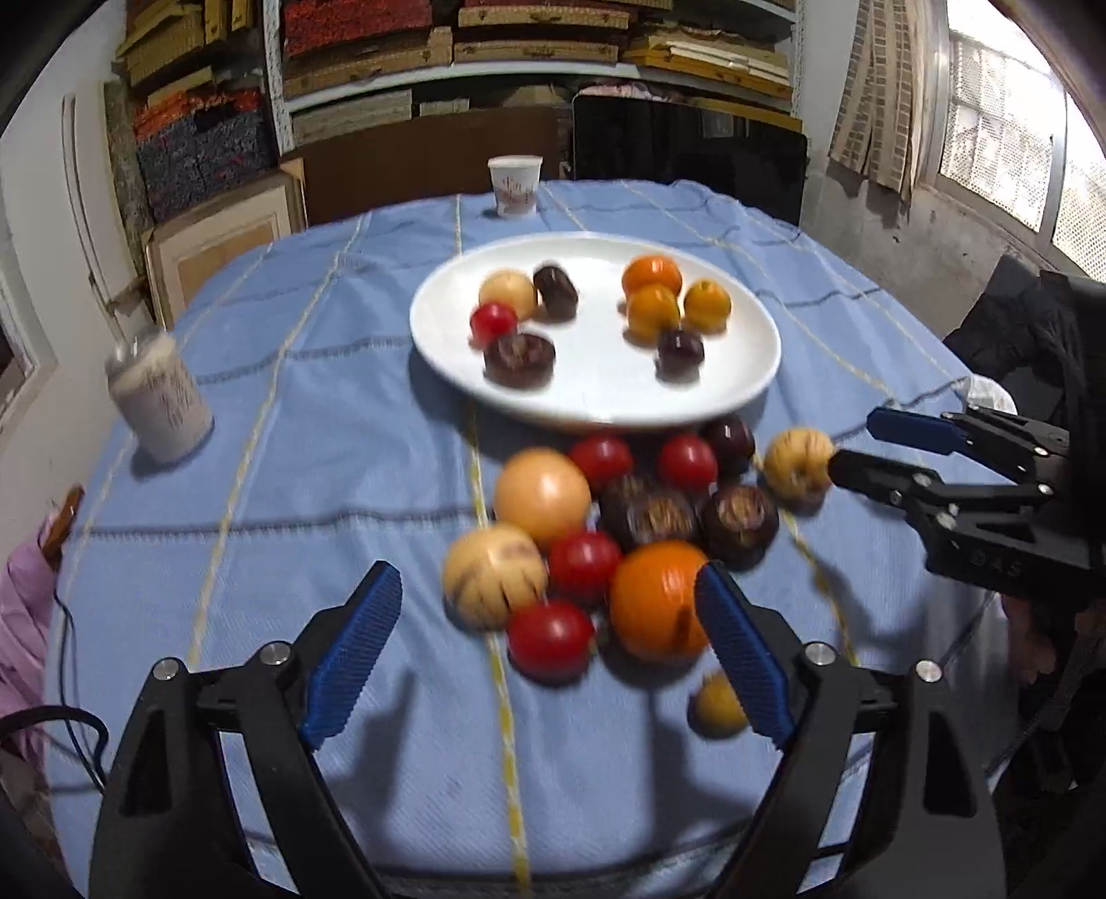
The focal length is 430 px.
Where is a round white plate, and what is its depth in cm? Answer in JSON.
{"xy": [605, 379], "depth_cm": 26.0}
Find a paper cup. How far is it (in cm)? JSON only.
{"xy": [516, 176], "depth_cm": 46.5}
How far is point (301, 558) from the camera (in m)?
0.182
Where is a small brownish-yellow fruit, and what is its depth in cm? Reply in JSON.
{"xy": [493, 572], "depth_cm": 15.0}
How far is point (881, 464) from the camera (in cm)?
13.6
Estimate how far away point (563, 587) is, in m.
0.160
